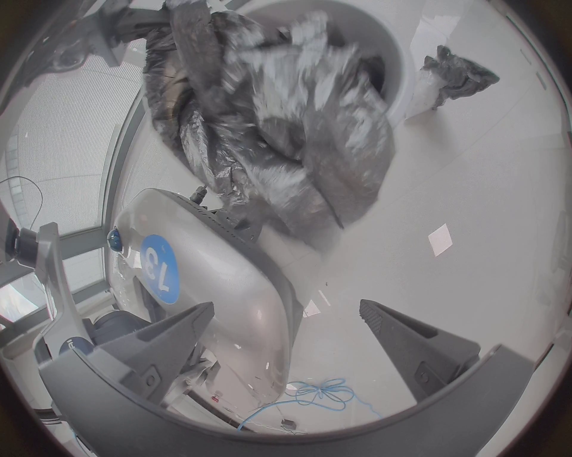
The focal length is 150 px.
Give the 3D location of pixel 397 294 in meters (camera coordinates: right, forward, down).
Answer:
(0.289, 0.324, 0.167)

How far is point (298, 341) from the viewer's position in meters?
0.46

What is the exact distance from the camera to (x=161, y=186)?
0.49 m

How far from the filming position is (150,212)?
0.561 feet

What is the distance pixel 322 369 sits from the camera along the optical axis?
1.491 ft

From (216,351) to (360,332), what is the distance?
410 millimetres

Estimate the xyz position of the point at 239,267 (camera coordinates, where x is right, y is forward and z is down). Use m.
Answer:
(-0.048, 0.155, 0.040)

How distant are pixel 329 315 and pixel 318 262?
0.17 m

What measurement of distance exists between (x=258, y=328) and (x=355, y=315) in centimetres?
33.6

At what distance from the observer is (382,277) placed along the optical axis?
0.33 metres

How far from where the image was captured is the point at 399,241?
298 millimetres

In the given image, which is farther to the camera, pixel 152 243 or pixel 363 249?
pixel 363 249

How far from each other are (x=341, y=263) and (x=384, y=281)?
0.402 feet

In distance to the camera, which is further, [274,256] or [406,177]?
[274,256]

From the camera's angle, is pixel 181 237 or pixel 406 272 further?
pixel 406 272

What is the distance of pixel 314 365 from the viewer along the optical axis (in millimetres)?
462

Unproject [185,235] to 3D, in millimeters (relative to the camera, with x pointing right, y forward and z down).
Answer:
(-111, 155, 7)

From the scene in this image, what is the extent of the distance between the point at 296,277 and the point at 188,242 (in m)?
0.30

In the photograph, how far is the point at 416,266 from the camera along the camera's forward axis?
0.966 ft

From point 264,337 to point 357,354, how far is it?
0.46 m

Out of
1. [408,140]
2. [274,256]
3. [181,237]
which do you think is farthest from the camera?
[274,256]

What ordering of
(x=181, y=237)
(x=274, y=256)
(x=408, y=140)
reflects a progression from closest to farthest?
1. (x=181, y=237)
2. (x=408, y=140)
3. (x=274, y=256)

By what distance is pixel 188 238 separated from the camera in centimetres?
15.5
